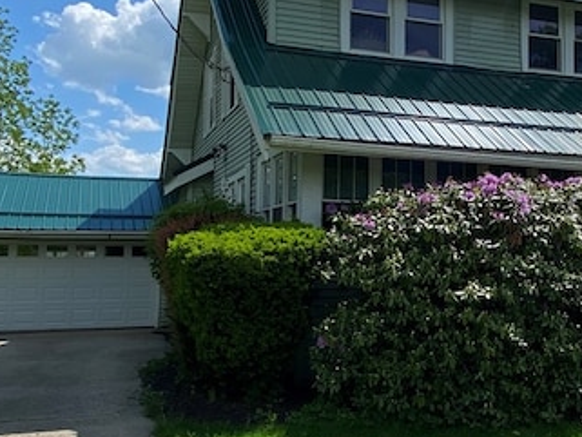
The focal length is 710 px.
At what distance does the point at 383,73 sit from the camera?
1101 cm

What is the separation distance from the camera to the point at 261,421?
7131mm

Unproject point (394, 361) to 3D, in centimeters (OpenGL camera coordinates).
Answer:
(100, -138, -683)

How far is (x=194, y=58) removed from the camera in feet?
52.8

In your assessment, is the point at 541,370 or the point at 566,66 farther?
the point at 566,66

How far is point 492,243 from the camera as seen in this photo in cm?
709

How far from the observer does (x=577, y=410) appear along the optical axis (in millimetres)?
6716

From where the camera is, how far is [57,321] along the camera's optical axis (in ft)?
54.7

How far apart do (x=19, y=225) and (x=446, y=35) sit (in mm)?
10105

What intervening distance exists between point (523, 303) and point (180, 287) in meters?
3.60

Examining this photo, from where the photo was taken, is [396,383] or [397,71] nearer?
[396,383]

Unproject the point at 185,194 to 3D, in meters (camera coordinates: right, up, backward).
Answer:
(-2.48, 0.58, -17.62)

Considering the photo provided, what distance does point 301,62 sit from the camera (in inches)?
424

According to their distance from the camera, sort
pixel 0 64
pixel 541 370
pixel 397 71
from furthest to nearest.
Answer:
pixel 0 64
pixel 397 71
pixel 541 370

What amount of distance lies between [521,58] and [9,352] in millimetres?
10182

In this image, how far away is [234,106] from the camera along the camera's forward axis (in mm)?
12909

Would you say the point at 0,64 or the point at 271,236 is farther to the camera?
the point at 0,64

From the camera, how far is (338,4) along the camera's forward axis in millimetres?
11335

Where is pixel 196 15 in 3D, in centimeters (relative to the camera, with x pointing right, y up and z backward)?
(-196, 433, -1541)

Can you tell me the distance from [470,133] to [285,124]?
2.63 metres

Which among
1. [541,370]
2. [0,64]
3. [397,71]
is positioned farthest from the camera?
[0,64]

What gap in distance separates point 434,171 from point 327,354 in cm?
365

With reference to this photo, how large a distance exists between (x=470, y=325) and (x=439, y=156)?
2.87 meters
